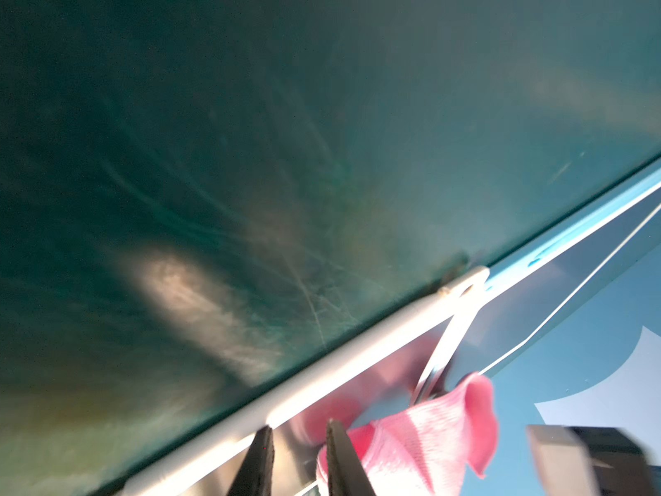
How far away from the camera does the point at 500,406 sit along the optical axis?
56.7 centimetres

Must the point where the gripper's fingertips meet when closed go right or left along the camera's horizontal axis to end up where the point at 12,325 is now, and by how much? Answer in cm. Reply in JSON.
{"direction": "left", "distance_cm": 3.4}

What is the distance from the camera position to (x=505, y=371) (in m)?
0.575

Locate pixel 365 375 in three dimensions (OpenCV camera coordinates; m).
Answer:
(0.015, 0.054, 0.125)

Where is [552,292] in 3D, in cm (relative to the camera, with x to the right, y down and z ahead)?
(17.7, 3.4, 24.2)

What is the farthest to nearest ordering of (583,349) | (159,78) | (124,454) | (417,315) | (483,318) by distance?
(583,349) → (483,318) → (417,315) → (124,454) → (159,78)

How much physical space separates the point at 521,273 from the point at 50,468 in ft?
0.567

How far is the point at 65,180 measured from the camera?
0.028 metres

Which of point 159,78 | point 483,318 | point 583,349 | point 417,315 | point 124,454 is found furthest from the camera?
point 583,349

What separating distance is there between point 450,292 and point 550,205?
0.150 ft

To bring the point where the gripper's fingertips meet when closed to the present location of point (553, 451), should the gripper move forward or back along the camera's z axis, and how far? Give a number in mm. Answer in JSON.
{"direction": "forward", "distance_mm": 75}

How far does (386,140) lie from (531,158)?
0.158 ft

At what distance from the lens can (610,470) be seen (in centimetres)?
15.0

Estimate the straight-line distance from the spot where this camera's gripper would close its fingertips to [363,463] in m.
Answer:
0.092

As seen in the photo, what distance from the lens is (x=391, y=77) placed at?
4.2 centimetres

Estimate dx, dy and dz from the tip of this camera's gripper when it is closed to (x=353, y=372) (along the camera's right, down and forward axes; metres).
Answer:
(0.018, -0.013, 0.004)

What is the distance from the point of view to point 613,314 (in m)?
0.527

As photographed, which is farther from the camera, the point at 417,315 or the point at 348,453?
the point at 417,315

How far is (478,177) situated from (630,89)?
0.049 m

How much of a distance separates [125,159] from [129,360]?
3.9 centimetres

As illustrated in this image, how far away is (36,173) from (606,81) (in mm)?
107

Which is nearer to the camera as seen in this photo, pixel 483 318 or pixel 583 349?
pixel 483 318

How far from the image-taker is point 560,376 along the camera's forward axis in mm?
543

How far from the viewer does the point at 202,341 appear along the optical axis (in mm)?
57

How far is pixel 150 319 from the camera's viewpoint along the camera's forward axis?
0.046 m

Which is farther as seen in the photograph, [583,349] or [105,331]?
[583,349]

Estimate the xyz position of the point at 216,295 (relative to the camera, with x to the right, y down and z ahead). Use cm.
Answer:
(-2.2, 0.9, 5.1)
